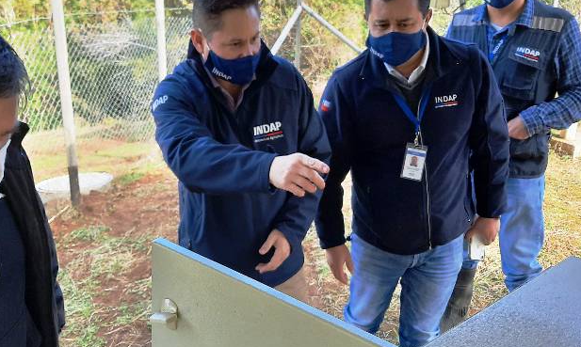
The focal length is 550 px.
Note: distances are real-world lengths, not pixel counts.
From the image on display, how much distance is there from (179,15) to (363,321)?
18.5 feet

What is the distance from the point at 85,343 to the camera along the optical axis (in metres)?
3.07

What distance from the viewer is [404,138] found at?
1.94 metres

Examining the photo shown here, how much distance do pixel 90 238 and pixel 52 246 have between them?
3.01 meters

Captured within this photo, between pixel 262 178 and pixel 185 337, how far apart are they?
465 mm

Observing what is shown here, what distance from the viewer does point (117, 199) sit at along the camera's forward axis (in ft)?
15.8

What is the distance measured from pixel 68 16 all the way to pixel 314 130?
402cm

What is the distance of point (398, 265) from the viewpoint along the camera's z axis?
2.10 metres

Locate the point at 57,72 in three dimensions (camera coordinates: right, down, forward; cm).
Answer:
(-184, -80, 419)

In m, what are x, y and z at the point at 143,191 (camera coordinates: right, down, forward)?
(-1.36, 0.17, 5.02)

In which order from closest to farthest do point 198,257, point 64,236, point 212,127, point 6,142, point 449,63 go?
point 198,257 < point 6,142 < point 212,127 < point 449,63 < point 64,236

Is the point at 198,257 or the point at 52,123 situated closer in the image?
the point at 198,257

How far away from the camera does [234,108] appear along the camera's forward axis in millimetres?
1675

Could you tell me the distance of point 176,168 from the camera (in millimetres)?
1436

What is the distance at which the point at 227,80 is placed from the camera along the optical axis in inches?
65.5

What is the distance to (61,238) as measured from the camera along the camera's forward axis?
416 centimetres

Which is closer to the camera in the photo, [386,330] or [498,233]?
[498,233]

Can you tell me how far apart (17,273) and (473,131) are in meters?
1.60

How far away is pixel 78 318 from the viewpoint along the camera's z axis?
3.30 meters

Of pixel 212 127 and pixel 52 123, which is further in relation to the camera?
pixel 52 123

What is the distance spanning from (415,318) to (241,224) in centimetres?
93

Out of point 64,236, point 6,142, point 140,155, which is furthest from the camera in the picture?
point 140,155

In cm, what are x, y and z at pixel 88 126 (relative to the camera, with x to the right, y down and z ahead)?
(-196, -46, 521)
